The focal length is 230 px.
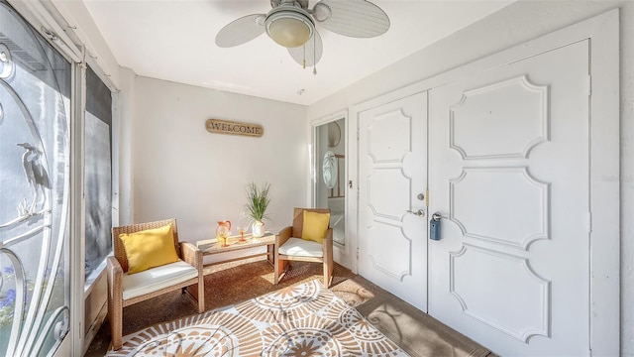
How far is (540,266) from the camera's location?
1.49 metres

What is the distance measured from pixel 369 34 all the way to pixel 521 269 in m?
1.83

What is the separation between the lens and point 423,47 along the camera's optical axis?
6.91 ft

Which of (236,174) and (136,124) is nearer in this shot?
(136,124)

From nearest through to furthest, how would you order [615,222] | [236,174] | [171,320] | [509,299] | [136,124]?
[615,222] < [509,299] < [171,320] < [136,124] < [236,174]

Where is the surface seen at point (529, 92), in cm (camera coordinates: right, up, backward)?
(137, 55, -151)

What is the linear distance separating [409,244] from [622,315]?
1.27 meters

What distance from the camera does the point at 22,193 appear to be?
1124 mm

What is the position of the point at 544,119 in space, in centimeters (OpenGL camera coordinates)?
(140, 36, -145)

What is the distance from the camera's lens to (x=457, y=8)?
5.34 feet

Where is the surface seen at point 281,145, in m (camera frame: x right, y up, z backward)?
(-0.55, 0.52, -3.69)

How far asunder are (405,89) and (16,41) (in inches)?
100

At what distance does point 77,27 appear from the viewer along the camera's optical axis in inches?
58.9

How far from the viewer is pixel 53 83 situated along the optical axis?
1367mm

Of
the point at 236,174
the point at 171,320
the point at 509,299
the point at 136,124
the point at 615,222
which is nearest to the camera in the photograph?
the point at 615,222

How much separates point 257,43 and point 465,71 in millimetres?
1733

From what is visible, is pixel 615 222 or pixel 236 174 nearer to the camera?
pixel 615 222

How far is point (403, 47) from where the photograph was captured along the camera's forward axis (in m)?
2.11

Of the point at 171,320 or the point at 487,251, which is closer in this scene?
the point at 487,251

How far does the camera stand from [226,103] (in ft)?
10.6

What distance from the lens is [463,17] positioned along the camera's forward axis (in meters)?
1.72

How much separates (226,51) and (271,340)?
8.27 ft

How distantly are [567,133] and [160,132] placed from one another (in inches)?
146
